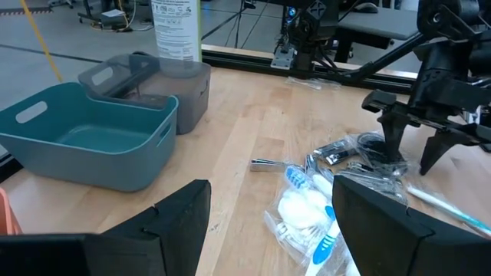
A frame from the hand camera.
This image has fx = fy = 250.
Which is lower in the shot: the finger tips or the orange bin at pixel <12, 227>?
the orange bin at pixel <12, 227>
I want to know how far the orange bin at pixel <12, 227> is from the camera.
approx. 192 mm
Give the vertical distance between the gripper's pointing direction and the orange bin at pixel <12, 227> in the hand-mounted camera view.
down: 73 mm
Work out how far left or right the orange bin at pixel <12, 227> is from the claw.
left: 193 mm
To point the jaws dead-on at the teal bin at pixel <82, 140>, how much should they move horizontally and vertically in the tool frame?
left: 271 mm; down: 77 mm
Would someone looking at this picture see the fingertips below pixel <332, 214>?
no
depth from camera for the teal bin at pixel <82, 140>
approx. 388 mm
